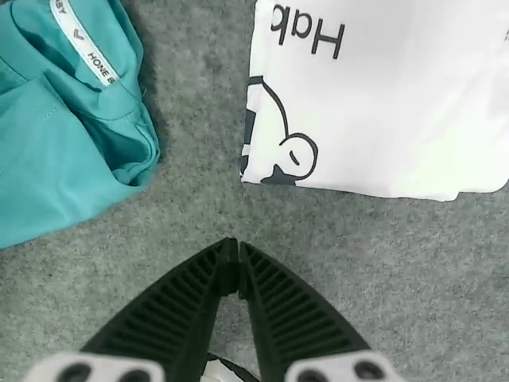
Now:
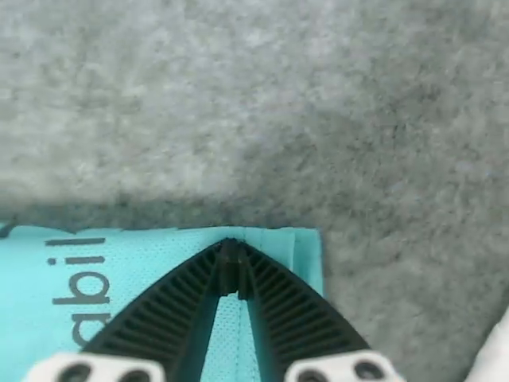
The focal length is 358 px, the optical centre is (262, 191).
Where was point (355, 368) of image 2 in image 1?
on the gripper
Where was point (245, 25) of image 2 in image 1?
out of view
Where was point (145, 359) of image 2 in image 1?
on the gripper
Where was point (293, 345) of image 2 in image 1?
on the gripper
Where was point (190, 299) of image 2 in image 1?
on the gripper
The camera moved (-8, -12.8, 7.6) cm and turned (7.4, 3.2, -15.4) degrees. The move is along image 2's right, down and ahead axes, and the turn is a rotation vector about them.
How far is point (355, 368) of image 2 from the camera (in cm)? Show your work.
Same point in image 1: it moves with the camera, so can't triangulate
Depth by eye ≈ 7.5 cm
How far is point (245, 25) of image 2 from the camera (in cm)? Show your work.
Same point in image 1: out of view, so can't triangulate
Depth by eye ≈ 12.6 cm
